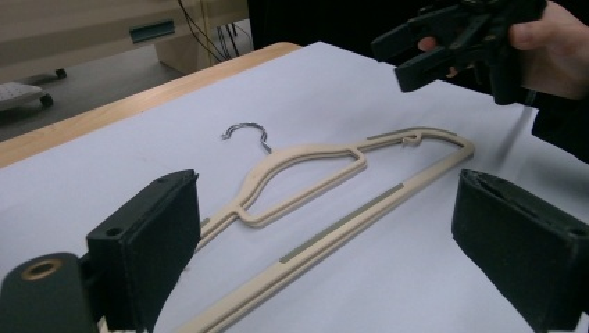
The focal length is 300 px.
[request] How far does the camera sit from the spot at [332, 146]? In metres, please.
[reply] 0.351 m.
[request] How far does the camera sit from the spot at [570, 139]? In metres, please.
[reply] 0.289 m.
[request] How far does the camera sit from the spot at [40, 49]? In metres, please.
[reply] 1.106 m.
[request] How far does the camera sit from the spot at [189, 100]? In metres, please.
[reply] 0.437 m.
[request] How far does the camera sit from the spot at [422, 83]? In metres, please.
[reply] 0.249 m.
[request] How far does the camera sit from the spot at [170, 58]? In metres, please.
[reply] 1.872 m.
